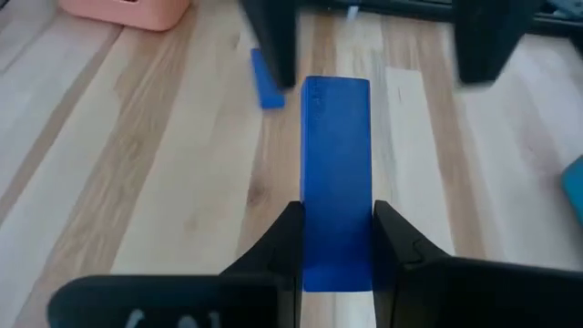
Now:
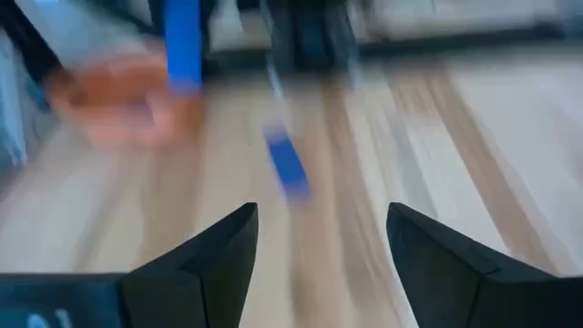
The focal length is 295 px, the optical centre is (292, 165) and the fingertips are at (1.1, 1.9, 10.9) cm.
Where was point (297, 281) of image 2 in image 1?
[257, 181]
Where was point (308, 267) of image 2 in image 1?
[269, 169]
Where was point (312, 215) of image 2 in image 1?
[283, 126]
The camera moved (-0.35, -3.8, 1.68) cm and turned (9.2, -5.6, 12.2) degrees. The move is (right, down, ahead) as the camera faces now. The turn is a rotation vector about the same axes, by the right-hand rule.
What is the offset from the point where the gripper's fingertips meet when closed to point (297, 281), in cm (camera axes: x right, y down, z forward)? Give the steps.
In image 1: (257, 181)
Lens distortion: small
Corrected for the turn = (257, 181) rotated by (-9.2, 5.6, -12.2) degrees = (295, 233)
Disparity in y = 233 − 281 = -48 px
Pixels from centre = 233 − 165 = 68 px
Depth = (focal length × move down − pixels from centre × move ahead) ÷ disparity = (295 × (-3.8) − 68 × 1.68) ÷ (-48) = (-1121 − 114.24) ÷ (-48) = -1235.24 ÷ (-48) = 25.7 cm
Right of the camera = (x − centre x) × depth ÷ focal length = (297 − 292) × 25.7 ÷ 295 = 0.4 cm
Down from the camera = (y − centre y) × depth ÷ focal length = (281 − 165) × 25.7 ÷ 295 = 10.1 cm
Offset = (right, down, depth) − fingertips = (0.4, 10.1, 25.7) − (1.1, 1.9, 10.9) = (-0.7, 8.2, 14.8) cm
Between the fingers? no
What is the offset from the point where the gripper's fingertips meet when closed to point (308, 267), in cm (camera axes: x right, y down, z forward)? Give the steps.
In image 1: (269, 169)
Lens distortion: small
Corrected for the turn = (269, 169) rotated by (-9.2, 5.6, -12.2) degrees = (304, 218)
Disparity in y = 218 − 267 = -49 px
Pixels from centre = 218 − 165 = 53 px
Depth = (focal length × move down − pixels from centre × move ahead) ÷ disparity = (295 × (-3.8) − 53 × 1.68) ÷ (-49) = (-1121 − 89.04) ÷ (-49) = -1210.04 ÷ (-49) = 24.7 cm
Right of the camera = (x − centre x) × depth ÷ focal length = (308 − 292) × 24.7 ÷ 295 = 1.3 cm
Down from the camera = (y − centre y) × depth ÷ focal length = (267 − 165) × 24.7 ÷ 295 = 8.5 cm
Offset = (right, down, depth) − fingertips = (1.3, 8.5, 24.7) − (1.1, 1.9, 10.9) = (0.2, 6.6, 13.8) cm
Between the fingers? no
